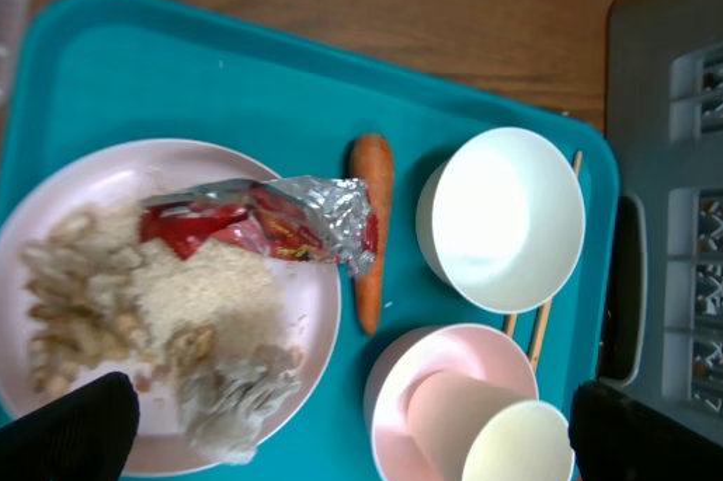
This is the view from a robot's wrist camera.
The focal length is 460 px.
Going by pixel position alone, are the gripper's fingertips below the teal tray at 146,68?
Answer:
Yes.
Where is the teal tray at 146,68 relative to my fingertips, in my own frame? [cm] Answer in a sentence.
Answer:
The TCP reaches the teal tray at 146,68 after a tool-frame translation of 12.0 cm to the left, 4.5 cm up and 20.6 cm forward.
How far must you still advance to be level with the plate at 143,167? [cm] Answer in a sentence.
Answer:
The approach-axis offset between the TCP and the plate at 143,167 is 17.4 cm.
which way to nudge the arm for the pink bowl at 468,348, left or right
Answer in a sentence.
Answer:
Measured against the claw, the pink bowl at 468,348 lies right.
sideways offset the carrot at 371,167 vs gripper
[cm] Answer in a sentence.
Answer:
For the fingers to line up with the carrot at 371,167, the hand should shift 1.0 cm to the right.
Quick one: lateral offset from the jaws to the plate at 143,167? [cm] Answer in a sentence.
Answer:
The lateral shift required before the jaws line up with the plate at 143,167 is 11.8 cm to the left.
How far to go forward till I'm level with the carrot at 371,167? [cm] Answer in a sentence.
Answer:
Counting only the direction the gripper points, the carrot at 371,167 is ahead of the jaw tips by 20.0 cm.
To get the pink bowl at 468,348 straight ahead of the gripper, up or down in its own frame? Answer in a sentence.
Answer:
To aim directly at the pink bowl at 468,348, the end effector must shift, in its own frame, down.
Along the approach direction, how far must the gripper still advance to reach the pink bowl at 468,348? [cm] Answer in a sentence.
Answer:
Only counting the approach direction, the pink bowl at 468,348 is forward of the fingertip plane by 17.7 cm.
